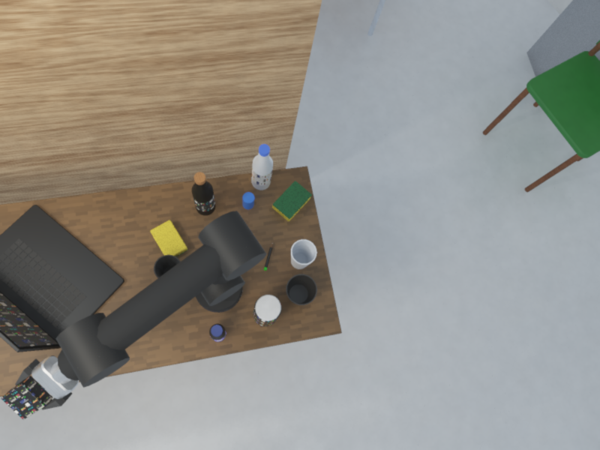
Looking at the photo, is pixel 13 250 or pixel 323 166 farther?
pixel 323 166

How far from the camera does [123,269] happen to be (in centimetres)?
141.4

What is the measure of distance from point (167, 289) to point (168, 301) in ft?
0.08

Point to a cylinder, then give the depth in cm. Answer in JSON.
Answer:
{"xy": [248, 200], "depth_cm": 146.1}

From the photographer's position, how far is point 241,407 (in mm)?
2097

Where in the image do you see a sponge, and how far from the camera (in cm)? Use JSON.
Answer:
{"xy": [292, 201], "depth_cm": 150.6}

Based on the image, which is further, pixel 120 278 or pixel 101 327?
pixel 120 278

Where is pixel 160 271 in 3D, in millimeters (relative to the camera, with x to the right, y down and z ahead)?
(-401, 133, 1396)

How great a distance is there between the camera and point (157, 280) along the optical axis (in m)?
1.04

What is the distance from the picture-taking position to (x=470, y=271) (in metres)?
2.41

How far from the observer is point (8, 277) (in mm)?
1358

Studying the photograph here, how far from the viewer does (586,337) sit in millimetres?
2376

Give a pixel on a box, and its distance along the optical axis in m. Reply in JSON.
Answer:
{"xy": [27, 397], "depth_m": 1.126}

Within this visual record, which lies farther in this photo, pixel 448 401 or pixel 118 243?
pixel 448 401

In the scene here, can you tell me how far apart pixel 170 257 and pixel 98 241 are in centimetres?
24.0

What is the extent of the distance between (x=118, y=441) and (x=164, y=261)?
1.07 meters

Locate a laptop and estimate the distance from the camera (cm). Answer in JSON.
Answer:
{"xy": [47, 282], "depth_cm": 136.7}

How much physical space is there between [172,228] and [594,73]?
2088 mm

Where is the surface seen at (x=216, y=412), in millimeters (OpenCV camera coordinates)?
(-359, 802, 2080)

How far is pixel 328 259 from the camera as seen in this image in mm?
2340

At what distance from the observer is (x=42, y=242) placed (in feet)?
4.59
